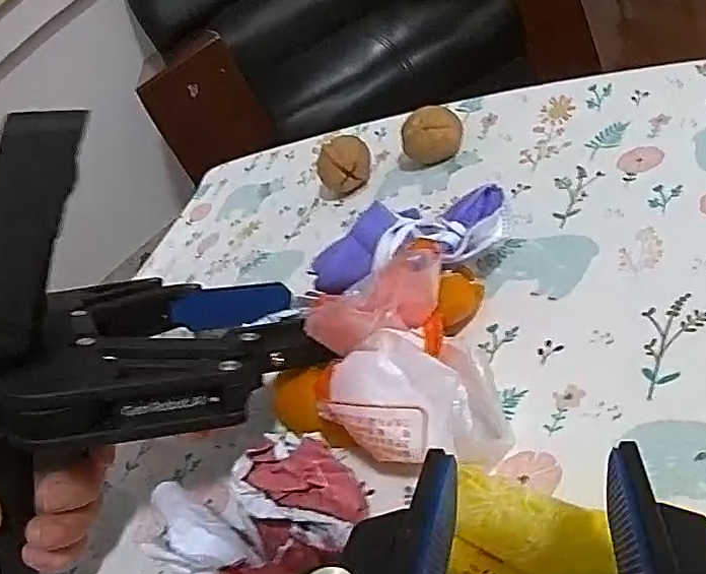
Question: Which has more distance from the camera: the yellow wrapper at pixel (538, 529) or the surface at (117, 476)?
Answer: The surface at (117, 476), by depth.

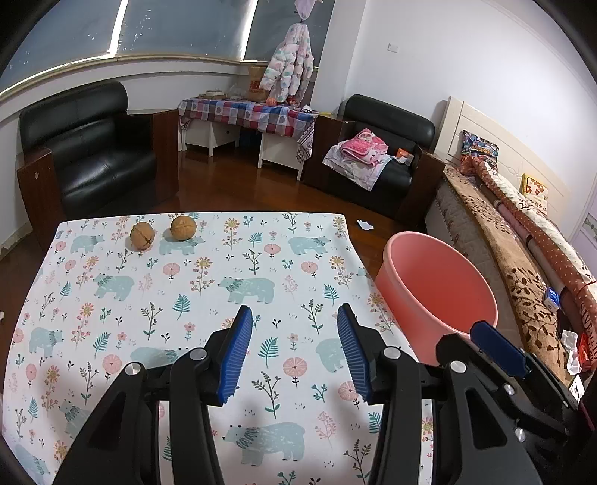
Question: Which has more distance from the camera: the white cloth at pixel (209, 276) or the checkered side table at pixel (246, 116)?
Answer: The checkered side table, by depth.

